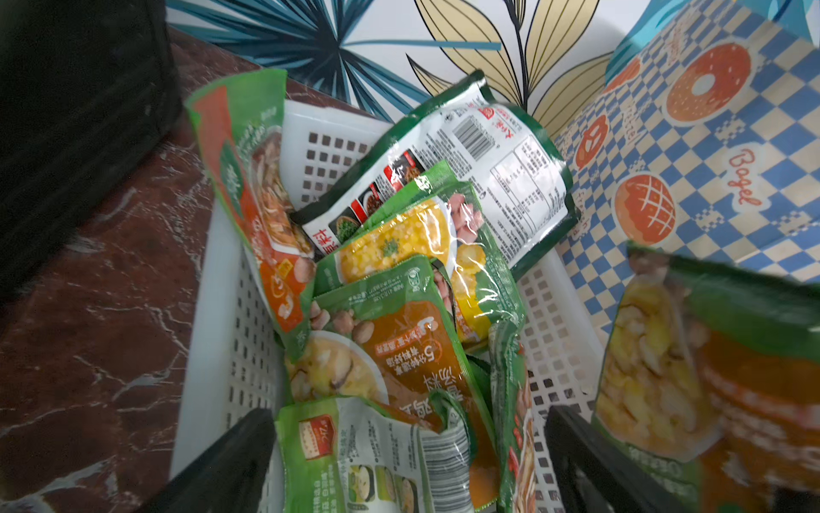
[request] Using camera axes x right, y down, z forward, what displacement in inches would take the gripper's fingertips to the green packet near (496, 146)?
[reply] (2.8, -5.2, 5.3)
